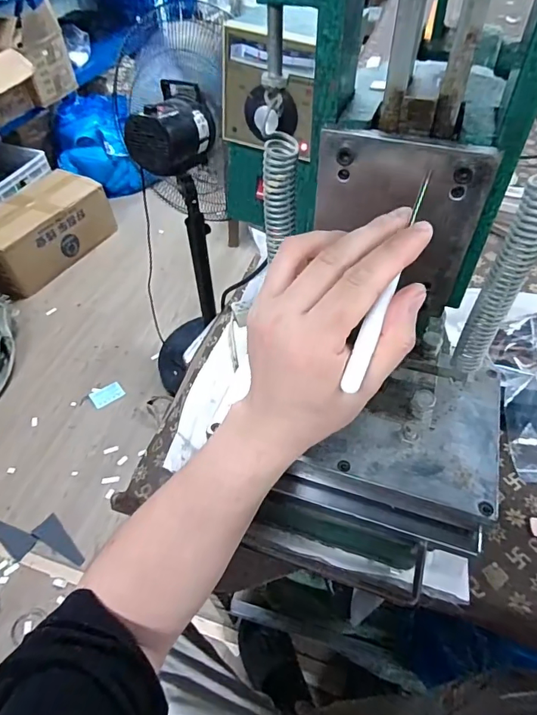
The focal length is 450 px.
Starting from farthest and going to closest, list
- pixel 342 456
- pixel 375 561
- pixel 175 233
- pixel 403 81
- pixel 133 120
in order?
pixel 175 233 > pixel 133 120 > pixel 375 561 > pixel 342 456 > pixel 403 81

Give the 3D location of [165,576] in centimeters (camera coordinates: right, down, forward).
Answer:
(-7.3, 15.5, 31.8)

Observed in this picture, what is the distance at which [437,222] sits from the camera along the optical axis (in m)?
0.27

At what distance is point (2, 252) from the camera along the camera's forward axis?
172.0cm

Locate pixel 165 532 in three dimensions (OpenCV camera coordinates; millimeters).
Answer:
(-73, 125, 320)

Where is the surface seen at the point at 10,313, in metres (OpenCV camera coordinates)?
(-0.964, -0.167, 1.689)

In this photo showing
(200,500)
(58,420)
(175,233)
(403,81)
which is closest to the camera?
(403,81)

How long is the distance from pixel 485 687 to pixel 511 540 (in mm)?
258

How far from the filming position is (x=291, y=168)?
1.045ft

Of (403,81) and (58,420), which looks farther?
(58,420)

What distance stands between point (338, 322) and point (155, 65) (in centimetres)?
112.6

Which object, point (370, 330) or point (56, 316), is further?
point (56, 316)

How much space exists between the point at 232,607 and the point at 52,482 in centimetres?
69.7

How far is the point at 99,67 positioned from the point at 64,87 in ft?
1.25

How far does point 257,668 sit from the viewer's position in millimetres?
993

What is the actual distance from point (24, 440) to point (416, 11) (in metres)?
1.56

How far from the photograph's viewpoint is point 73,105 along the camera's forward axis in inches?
83.47

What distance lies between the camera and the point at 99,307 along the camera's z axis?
5.715 ft

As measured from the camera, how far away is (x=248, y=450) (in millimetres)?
292

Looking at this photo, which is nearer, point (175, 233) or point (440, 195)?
point (440, 195)

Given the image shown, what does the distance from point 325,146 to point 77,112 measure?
7.556 feet

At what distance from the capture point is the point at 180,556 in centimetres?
31.4

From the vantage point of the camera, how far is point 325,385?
245mm
